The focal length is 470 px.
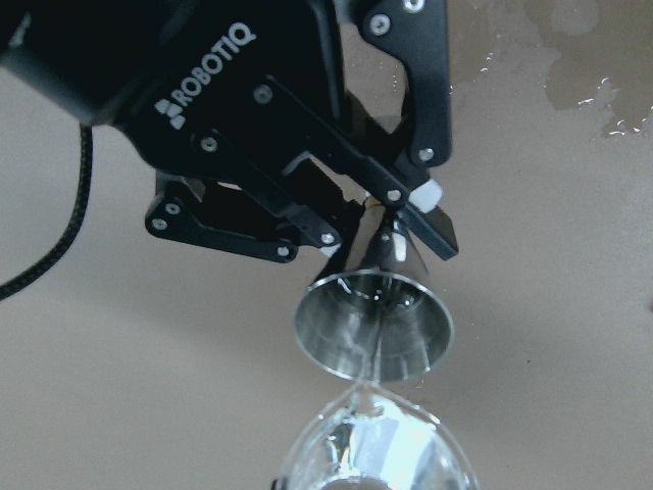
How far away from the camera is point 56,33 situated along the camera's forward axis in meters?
0.123

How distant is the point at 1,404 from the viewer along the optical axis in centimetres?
71.1

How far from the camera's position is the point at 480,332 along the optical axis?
1.429 feet

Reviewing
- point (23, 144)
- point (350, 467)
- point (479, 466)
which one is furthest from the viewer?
point (479, 466)

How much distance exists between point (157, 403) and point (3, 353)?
237 mm

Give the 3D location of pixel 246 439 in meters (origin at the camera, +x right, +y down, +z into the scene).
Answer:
(-0.103, 0.248, 0.596)

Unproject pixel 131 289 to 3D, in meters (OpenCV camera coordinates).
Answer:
(-0.219, 0.051, 0.526)

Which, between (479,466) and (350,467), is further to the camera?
(479,466)

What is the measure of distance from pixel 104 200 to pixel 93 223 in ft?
0.113

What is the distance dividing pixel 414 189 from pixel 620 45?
233 mm

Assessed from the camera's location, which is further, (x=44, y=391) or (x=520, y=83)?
(x=44, y=391)

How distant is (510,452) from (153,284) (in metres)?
0.420

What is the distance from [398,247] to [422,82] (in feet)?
0.172

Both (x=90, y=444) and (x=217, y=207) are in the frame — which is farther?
(x=90, y=444)

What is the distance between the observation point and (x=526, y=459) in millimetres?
492

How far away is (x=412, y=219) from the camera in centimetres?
18.5

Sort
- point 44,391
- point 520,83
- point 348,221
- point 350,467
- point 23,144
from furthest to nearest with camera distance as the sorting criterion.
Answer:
1. point 44,391
2. point 23,144
3. point 520,83
4. point 348,221
5. point 350,467

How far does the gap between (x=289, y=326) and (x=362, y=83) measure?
0.255 metres

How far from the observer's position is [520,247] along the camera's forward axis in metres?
0.388

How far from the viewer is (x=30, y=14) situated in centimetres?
11.8

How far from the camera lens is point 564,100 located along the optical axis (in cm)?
33.1

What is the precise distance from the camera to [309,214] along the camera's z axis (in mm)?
180

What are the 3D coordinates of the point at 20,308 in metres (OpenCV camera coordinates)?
(-0.386, 0.082, 0.592)
